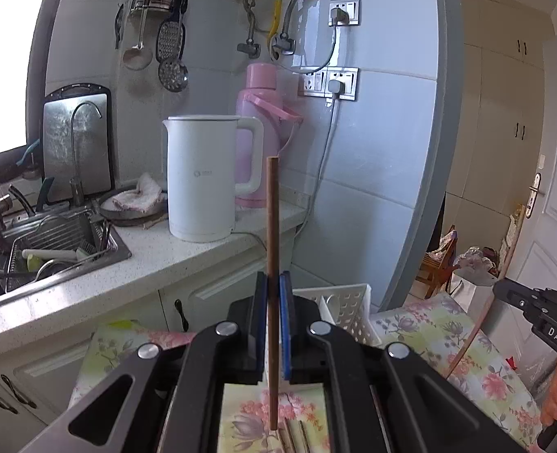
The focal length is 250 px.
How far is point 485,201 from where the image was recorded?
167.7cm

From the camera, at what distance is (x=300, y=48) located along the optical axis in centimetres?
58.4

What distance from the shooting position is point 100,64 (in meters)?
0.546

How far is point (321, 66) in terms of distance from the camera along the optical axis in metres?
0.521

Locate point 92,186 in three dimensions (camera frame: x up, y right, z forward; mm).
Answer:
(125, -598, 638)

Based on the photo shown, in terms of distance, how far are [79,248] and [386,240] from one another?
2.772 ft

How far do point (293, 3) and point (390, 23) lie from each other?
0.973 feet

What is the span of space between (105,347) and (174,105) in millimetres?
687

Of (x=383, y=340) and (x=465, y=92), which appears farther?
(x=465, y=92)

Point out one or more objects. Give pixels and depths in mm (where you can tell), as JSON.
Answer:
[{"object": "steel sink", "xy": [50, 247]}, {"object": "white electric kettle", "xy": [200, 177], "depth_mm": 451}, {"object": "thin brown wooden chopstick", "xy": [273, 235]}, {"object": "speckled counter", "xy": [152, 263], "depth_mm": 418}, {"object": "pink thermos flask", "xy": [270, 138], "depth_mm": 630}]

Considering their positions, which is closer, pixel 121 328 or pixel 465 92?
pixel 121 328

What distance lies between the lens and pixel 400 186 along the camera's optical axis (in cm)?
54.2

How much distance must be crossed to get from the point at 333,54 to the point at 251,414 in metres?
0.779

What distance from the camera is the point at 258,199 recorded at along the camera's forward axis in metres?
0.695

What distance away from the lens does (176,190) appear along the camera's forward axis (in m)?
0.467

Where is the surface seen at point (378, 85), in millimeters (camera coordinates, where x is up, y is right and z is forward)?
(333, 241, 496)

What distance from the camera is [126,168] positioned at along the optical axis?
0.683m

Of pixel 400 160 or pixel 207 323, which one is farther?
pixel 207 323
